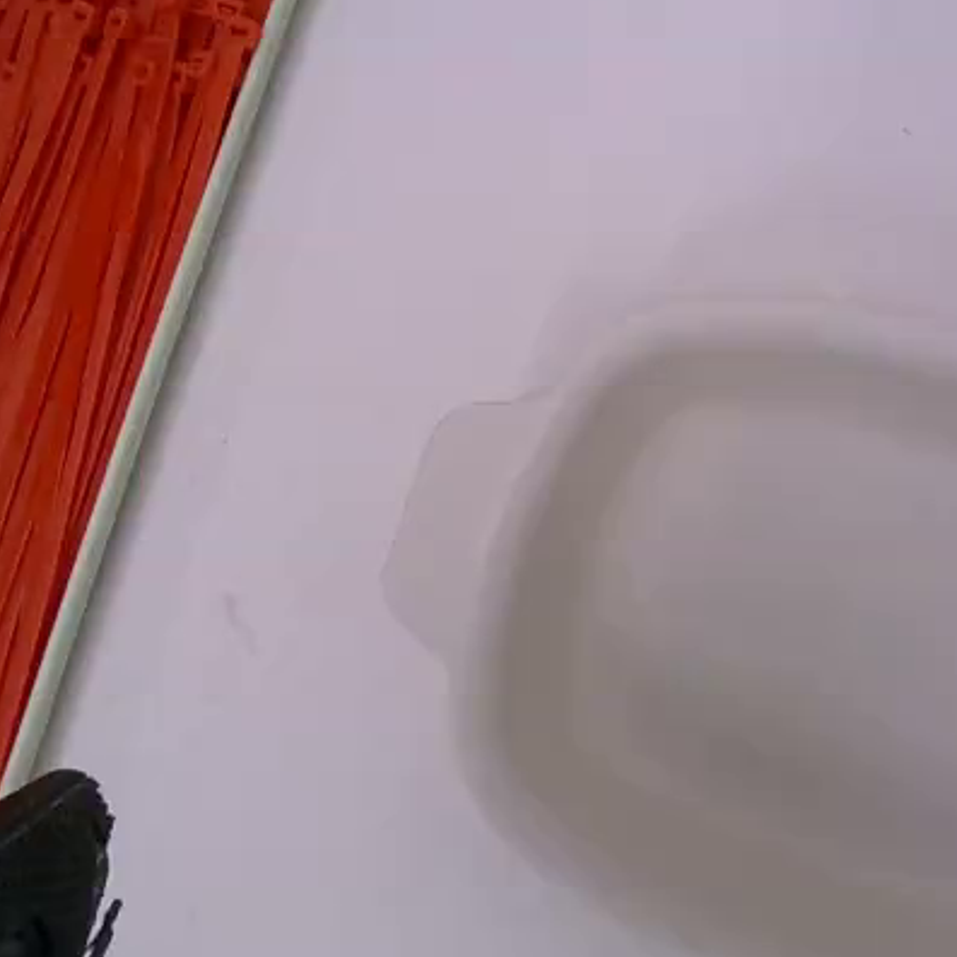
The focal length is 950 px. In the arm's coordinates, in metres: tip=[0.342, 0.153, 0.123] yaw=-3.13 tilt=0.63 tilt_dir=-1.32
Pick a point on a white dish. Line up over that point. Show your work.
White dish: at (760, 589)
Spot straight below the gripper: (663, 696)
Gap right in the image ≈ 0.025 m
Gap up in the image ≈ 0.028 m
Image right, in the arm's axes = (cos(yaw), sin(yaw)) = (cos(-3.13), sin(-3.13)) = (-1.000, -0.012)
Image up, in the arm's axes = (-sin(yaw), cos(yaw)) = (0.012, -1.000)
Move = gap right × image right + gap up × image up = 0.025 × (-1.000, -0.012) + 0.028 × (0.012, -1.000) = (-0.025, -0.028) m
Goal = tip + move = (0.342, 0.153) + (-0.025, -0.028) = (0.317, 0.125) m
Length of the move = √((-0.025)² + (-0.028)²) = 0.038 m
Lined up to begin with (within 0.02 m)? 0.038 ≥ 0.02, so no
